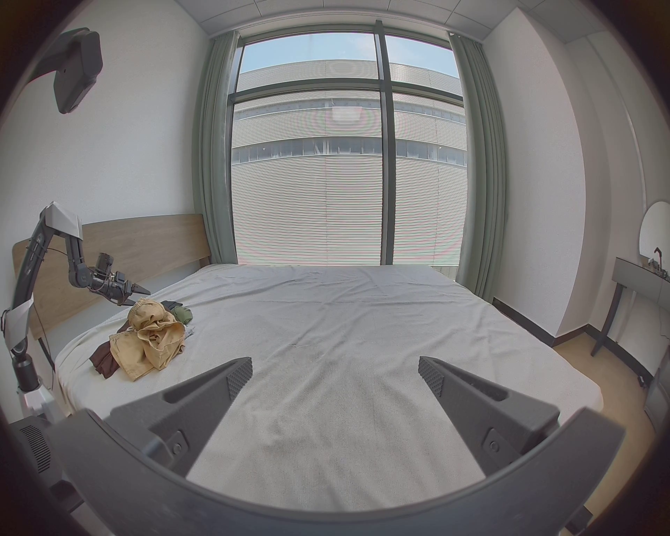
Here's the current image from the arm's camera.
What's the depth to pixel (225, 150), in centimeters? 129.5 cm
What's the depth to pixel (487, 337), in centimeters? 49.0 cm
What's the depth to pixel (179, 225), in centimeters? 111.5 cm
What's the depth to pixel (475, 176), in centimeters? 116.3 cm
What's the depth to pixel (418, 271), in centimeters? 127.2 cm
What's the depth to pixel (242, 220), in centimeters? 152.2 cm
